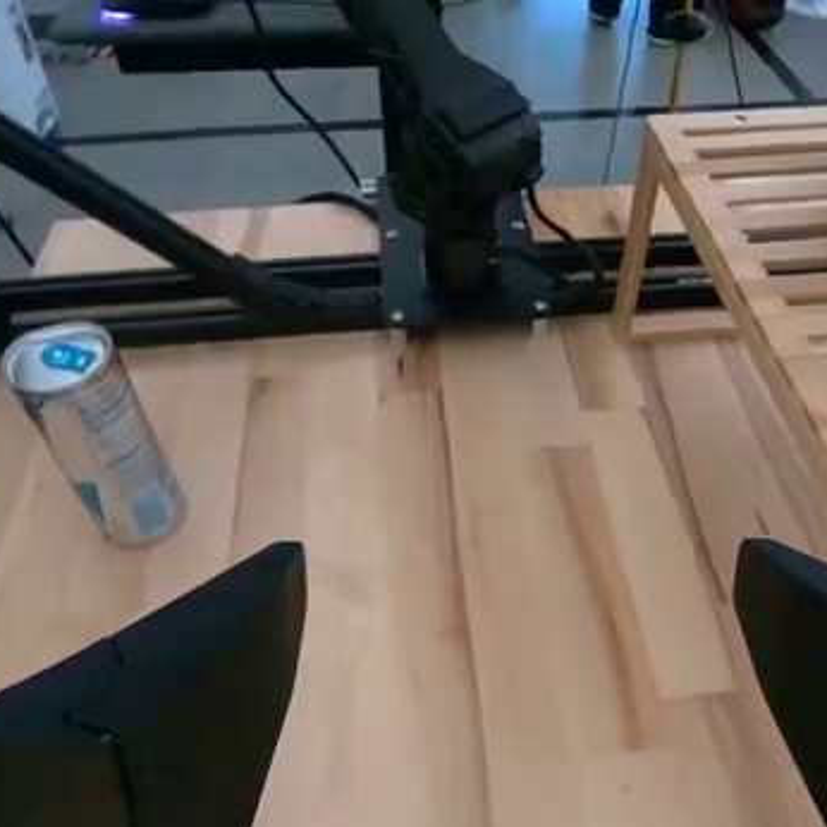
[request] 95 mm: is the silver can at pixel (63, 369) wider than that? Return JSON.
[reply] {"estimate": false}
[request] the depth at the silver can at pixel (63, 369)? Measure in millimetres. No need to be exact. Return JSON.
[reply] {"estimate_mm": 372}
